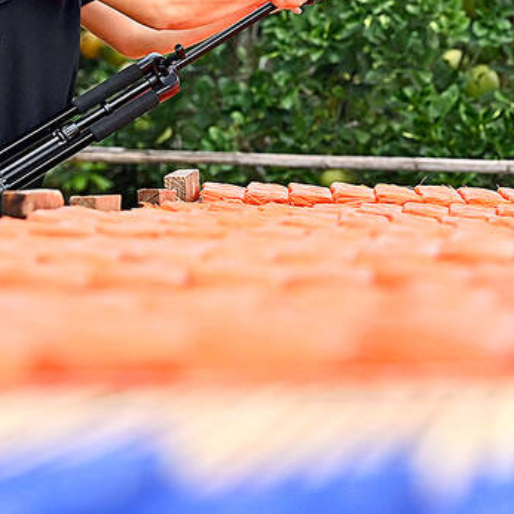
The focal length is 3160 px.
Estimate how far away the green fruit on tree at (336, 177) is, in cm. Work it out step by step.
Edge pixels: (319, 180), (352, 173)
Real size ≈ 8.7 cm
Size in pixels = √((352 - 319)² + (180 - 173)²) = 34 px
Depth = focal length · real size / size in pixels = 3160 · 8.7 / 34 = 808.6 cm
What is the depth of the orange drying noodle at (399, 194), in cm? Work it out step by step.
Edge pixels: (374, 193), (419, 197)
Real size ≈ 8.5 cm
Size in pixels = √((419 - 374)² + (197 - 193)²) = 45 px
Depth = focal length · real size / size in pixels = 3160 · 8.5 / 45 = 596.9 cm
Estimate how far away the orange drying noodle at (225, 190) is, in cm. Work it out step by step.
Edge pixels: (200, 191), (244, 192)
Real size ≈ 8.2 cm
Size in pixels = √((244 - 200)² + (192 - 191)²) = 44 px
Depth = focal length · real size / size in pixels = 3160 · 8.2 / 44 = 588.9 cm
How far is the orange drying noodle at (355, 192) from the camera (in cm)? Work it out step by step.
Edge pixels: (331, 192), (374, 192)
Real size ≈ 8.0 cm
Size in pixels = 374 - 331 = 43 px
Depth = focal length · real size / size in pixels = 3160 · 8.0 / 43 = 587.9 cm
